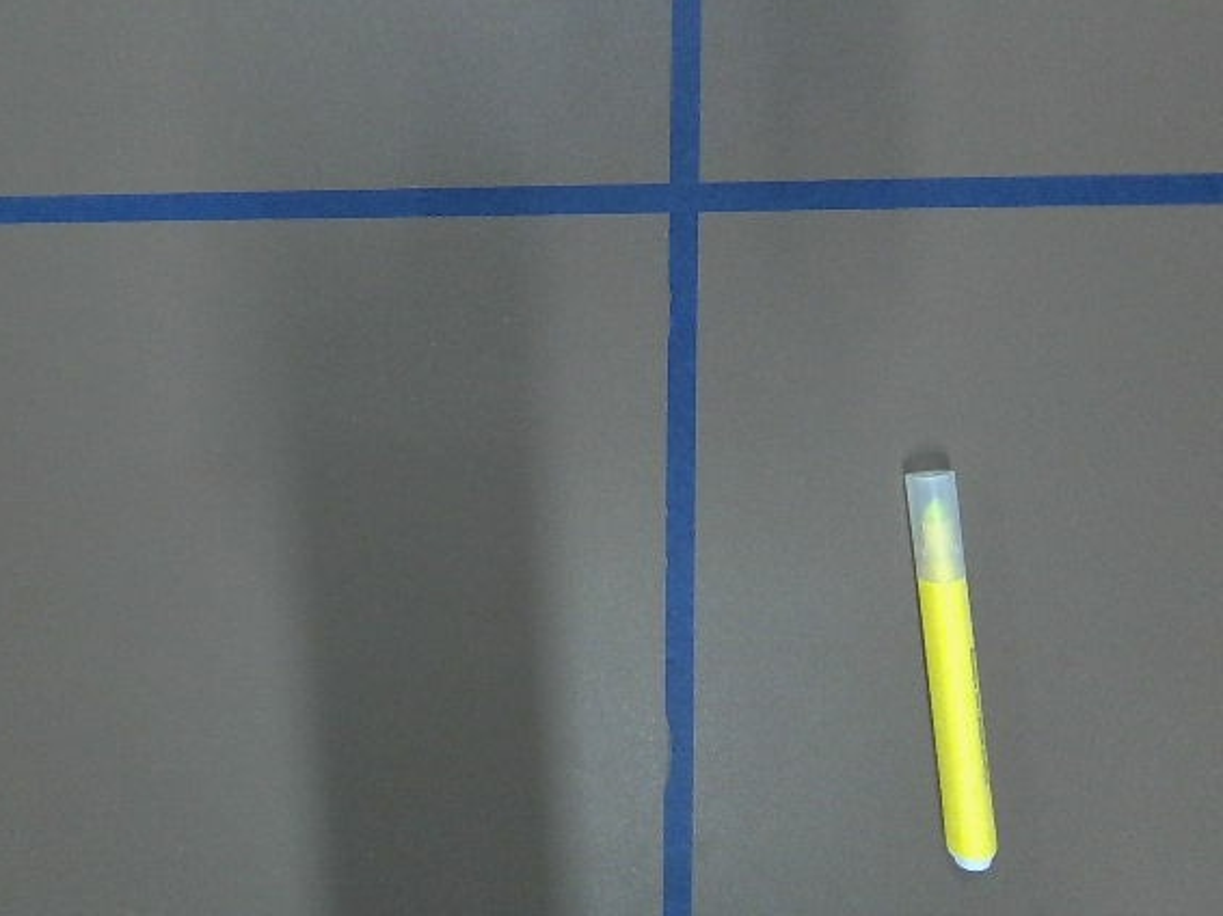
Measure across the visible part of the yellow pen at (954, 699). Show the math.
True size ≈ 13.4 cm
Opposite edges: (929, 471), (974, 870)
Size in pixels = √((974 - 929)² + (870 - 471)²) = 402 px
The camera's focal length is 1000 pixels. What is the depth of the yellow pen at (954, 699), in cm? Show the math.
Distance = focal length · true size / size in pixels = 1000 · 13.4 / 402 = 33.3 cm
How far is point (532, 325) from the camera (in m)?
0.351
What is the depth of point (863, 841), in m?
0.347
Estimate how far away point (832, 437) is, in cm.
34.2
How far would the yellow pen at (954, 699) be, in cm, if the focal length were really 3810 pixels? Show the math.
Distance = focal length · true size / size in pixels = 3810 · 13.4 / 402 = 127.0 cm
